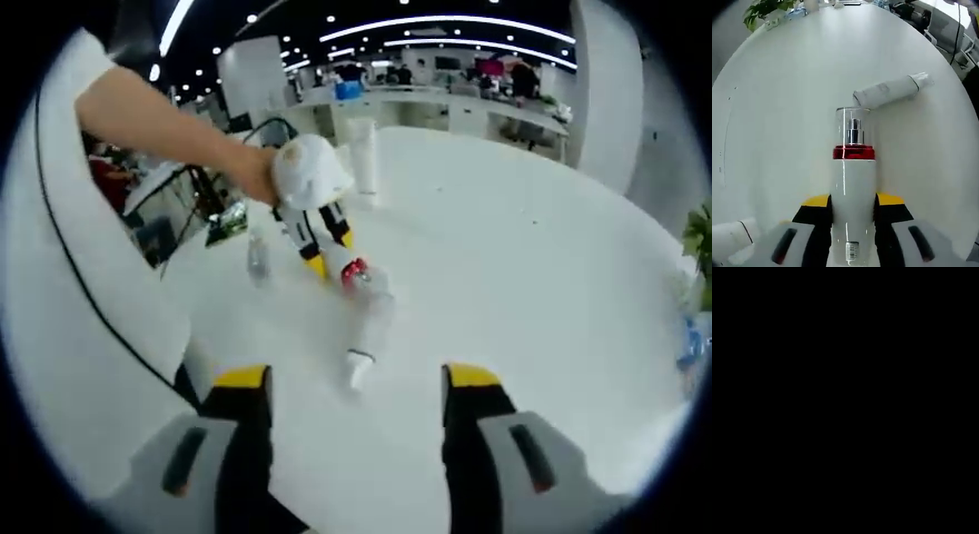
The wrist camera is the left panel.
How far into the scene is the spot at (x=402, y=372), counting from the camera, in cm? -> roughly 23.2 centimeters
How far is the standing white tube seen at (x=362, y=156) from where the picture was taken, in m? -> roughly 0.381 meters
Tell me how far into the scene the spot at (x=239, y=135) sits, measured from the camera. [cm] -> roughly 176.4 centimeters
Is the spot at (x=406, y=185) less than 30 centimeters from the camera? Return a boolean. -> false
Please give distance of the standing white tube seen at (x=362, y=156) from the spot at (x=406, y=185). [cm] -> roughly 17.4 centimeters
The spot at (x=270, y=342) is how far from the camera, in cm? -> roughly 27.9 centimeters
